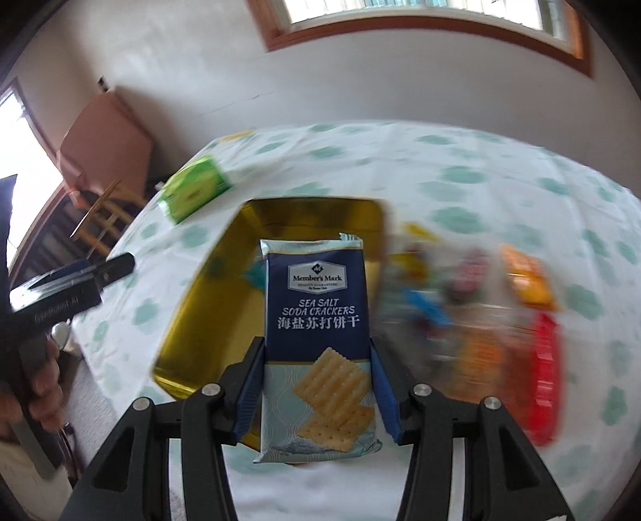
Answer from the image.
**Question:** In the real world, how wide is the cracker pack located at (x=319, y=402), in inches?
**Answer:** 1.9

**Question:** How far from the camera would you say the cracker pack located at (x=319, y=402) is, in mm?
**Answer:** 98

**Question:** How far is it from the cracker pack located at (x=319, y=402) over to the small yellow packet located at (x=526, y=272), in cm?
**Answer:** 20.7

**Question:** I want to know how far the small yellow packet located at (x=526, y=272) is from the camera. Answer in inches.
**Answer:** 6.4

